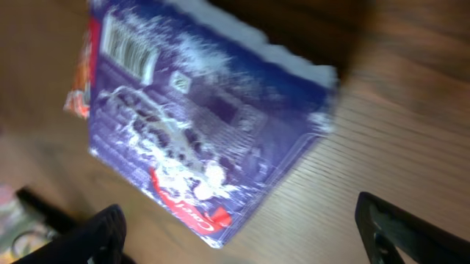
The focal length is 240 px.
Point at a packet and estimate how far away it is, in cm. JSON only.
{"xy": [211, 103], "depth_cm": 10.0}
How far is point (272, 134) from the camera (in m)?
0.096
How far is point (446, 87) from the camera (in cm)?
10.8
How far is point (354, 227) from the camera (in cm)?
16.4
